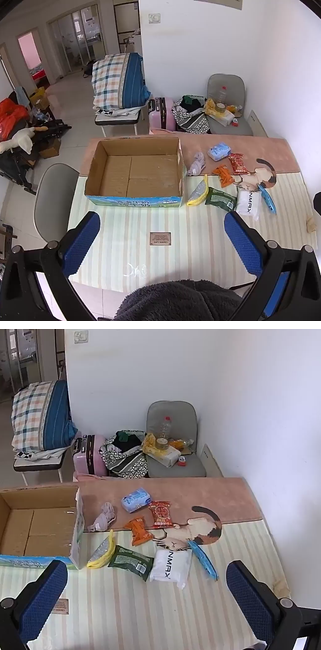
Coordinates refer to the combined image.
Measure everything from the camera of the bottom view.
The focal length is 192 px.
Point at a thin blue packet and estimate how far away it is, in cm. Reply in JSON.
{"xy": [203, 560], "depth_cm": 60.3}
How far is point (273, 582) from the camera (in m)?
0.57
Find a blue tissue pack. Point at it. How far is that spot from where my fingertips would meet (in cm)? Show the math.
Where the fingertips would meet: at (148, 559), depth ≈ 12.9 cm
Blue tissue pack: at (136, 499), depth ≈ 70.1 cm
Forward = object depth - fingertip depth = 70.1 - 12.9 = 57.2 cm
Right of the fingertips ≈ -3.9 cm
Down from the fingertips ≈ -6.1 cm
Total distance = sqrt(forward^2 + right^2 + down^2) = sqrt(57.2^2 + (-3.9)^2 + (-6.1)^2) = 57.7 cm
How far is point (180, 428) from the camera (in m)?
1.39
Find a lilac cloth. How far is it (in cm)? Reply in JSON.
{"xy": [103, 518], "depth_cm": 64.7}
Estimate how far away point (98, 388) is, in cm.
115.6
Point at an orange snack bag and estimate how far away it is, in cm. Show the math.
Location: (139, 531)
Edge pixels: (133, 519), (144, 543)
Apparent size = sqrt((144 - 133)^2 + (543 - 519)^2) = 26 px
Real size ≈ 8.9 cm
Distance from the camera = focal length * real size / apparent size = 192 * 8.9 / 26 = 65.7 cm
